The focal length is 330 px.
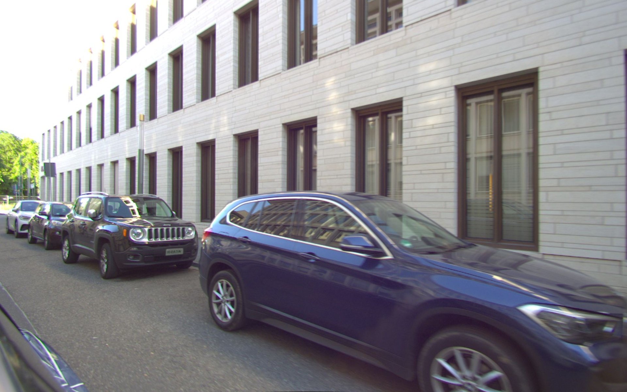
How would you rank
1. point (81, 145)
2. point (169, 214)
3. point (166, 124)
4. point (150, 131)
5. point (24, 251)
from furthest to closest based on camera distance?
1. point (81, 145)
2. point (150, 131)
3. point (166, 124)
4. point (24, 251)
5. point (169, 214)

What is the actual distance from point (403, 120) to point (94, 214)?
7.02 m

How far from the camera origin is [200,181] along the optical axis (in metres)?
12.7

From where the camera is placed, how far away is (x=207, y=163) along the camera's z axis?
12.8 metres

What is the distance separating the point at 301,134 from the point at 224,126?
3278 millimetres

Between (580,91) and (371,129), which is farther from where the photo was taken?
(371,129)

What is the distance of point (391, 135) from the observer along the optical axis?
7746mm

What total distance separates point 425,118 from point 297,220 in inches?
179

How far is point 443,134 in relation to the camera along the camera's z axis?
251 inches

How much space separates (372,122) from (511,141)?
3098 mm

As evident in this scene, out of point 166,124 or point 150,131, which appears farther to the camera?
point 150,131

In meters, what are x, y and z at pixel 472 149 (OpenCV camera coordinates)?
(3.30, -0.89, 6.56)

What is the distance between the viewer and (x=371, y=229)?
428cm

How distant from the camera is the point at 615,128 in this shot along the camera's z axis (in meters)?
4.76

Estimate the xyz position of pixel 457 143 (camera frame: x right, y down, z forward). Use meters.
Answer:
(2.84, -0.95, 6.21)

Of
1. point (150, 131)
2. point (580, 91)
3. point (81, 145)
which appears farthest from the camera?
point (81, 145)

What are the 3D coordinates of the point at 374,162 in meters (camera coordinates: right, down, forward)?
(1.63, -0.77, 8.10)

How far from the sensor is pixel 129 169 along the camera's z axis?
17482 mm

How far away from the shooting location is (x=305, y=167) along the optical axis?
29.9 feet

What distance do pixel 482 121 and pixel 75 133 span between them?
2696 centimetres

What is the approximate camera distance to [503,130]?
236 inches

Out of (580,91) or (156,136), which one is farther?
(156,136)

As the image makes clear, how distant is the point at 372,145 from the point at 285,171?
8.74ft
